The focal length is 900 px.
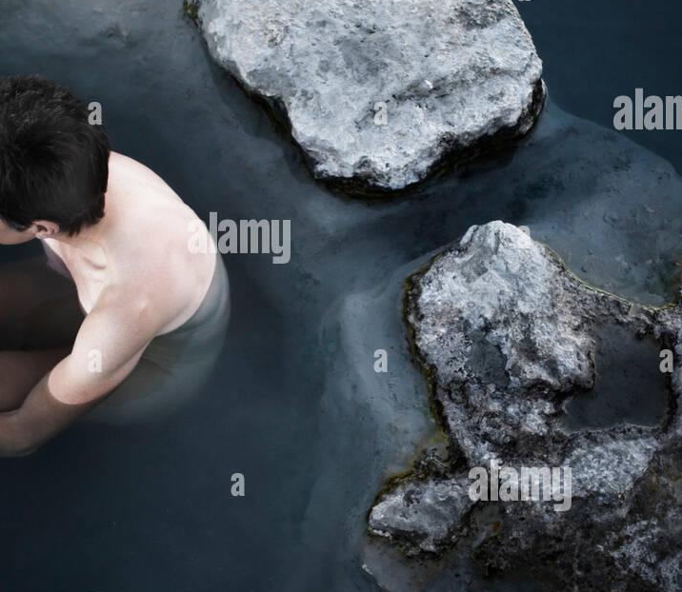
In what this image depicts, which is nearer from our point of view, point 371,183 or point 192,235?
point 192,235

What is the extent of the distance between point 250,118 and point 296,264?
57 centimetres

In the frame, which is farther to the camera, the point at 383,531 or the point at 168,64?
the point at 168,64

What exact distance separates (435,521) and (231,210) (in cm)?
126

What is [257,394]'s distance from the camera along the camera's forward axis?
3006 millimetres

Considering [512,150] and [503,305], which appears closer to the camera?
[503,305]

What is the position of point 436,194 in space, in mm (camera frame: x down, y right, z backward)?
(-347, 322, -3128)

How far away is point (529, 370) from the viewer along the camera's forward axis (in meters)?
2.68

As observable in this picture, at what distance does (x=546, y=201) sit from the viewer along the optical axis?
3205 millimetres

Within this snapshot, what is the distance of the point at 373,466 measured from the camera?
2.77 m

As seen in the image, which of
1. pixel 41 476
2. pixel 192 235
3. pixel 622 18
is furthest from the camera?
pixel 622 18

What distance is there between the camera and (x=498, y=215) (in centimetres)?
316

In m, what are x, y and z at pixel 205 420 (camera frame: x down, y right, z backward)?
(0.42, -0.46, -2.99)

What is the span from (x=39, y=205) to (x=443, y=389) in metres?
1.34

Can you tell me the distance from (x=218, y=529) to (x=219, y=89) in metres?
1.55

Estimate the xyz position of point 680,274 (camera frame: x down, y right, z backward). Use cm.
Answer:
(-7, 110, -309)

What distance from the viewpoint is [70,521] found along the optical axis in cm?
288

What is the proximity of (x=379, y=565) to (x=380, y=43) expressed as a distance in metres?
1.67

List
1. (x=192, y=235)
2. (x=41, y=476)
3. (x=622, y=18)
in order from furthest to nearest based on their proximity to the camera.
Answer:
(x=622, y=18) → (x=41, y=476) → (x=192, y=235)

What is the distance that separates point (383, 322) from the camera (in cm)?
295

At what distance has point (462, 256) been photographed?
285cm

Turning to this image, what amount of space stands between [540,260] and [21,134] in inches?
61.5

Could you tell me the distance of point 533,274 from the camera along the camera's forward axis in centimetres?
275
